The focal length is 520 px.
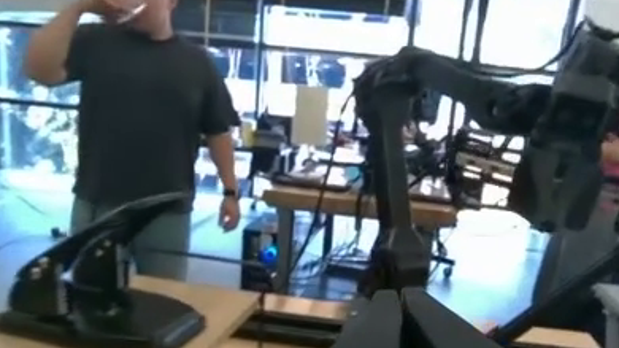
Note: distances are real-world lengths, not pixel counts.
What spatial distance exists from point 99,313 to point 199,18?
4146 mm

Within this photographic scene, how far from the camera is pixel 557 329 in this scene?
86.0 cm

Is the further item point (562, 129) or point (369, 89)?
point (369, 89)

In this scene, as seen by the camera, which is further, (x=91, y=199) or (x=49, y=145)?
(x=49, y=145)

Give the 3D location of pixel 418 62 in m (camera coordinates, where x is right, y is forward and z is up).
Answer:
(0.145, 0.687, 0.146)

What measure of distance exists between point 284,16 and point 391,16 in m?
0.833

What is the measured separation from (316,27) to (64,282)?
3940 mm

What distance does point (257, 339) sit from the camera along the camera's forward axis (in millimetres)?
757

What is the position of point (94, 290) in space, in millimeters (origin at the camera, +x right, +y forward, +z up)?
(-196, 478, -107)

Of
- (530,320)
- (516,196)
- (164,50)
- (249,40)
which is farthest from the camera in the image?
(249,40)

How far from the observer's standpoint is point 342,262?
3.118 m

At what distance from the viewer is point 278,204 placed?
2.111 m

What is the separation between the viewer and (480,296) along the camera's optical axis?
318.0cm

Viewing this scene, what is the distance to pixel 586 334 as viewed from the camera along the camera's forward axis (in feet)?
2.782

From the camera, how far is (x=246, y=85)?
430.3 centimetres

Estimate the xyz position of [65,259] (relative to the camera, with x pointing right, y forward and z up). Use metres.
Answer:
(-0.193, 0.421, -0.069)

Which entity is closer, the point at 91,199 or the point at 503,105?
the point at 503,105

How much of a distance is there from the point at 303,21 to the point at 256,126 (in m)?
0.950

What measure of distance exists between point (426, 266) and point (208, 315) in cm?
35.9

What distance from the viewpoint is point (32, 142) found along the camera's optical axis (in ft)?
14.328

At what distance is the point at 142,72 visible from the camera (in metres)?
1.440

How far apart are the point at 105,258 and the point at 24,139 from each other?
4439mm

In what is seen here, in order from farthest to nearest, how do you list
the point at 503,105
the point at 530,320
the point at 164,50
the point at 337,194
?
the point at 337,194 → the point at 164,50 → the point at 530,320 → the point at 503,105
